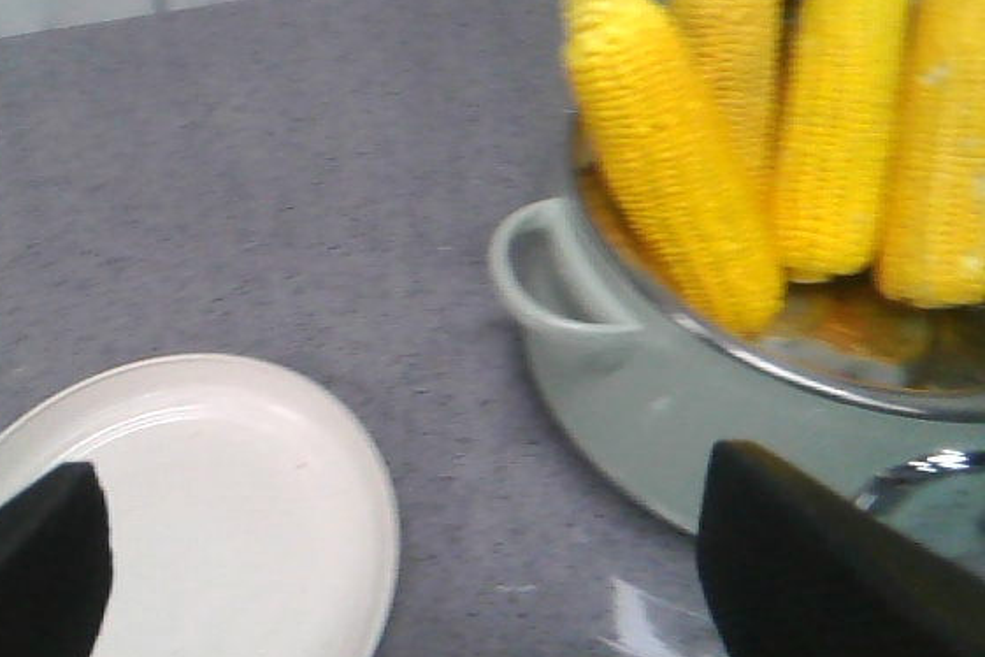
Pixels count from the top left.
After a quarter turn to the right, which edge would the corn seen at x=647, y=106 be closer to, the bottom or top?
Answer: bottom
Sideways bump of the corn seen at x=647, y=106 with the gripper: trailing edge is left or right, camera view?
Answer: left
